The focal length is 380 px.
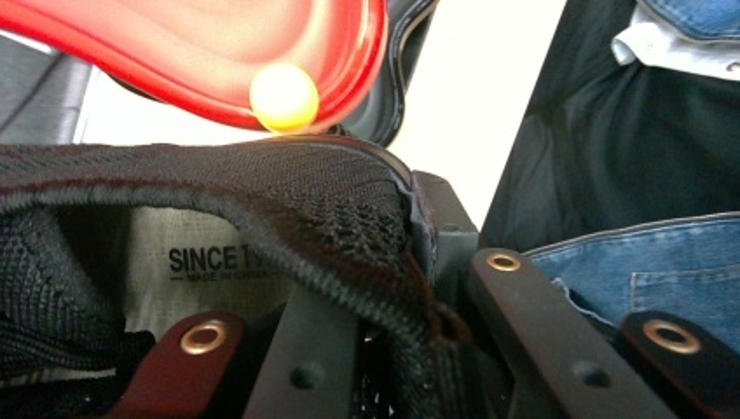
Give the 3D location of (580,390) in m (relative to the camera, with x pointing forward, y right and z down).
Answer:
(0.050, 0.028, 0.024)

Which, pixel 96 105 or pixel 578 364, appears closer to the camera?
pixel 578 364

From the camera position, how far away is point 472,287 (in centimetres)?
7.8

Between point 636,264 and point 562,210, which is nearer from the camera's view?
point 636,264

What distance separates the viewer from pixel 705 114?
1.357 ft

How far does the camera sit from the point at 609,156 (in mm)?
495

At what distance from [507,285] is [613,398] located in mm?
27

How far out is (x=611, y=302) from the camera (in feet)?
1.596

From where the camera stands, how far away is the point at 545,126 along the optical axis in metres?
0.575

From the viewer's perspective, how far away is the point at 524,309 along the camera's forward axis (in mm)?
66

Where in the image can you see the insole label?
[205,259]

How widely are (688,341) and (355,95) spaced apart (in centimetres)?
19.2

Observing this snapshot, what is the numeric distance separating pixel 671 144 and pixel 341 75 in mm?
426

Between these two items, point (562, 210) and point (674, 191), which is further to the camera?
point (562, 210)

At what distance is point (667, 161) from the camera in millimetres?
436

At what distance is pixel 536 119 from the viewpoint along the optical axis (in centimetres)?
58.1

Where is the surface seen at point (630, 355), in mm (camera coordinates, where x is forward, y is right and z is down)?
(61, 42, 23)

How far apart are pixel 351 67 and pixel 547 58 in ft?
1.572
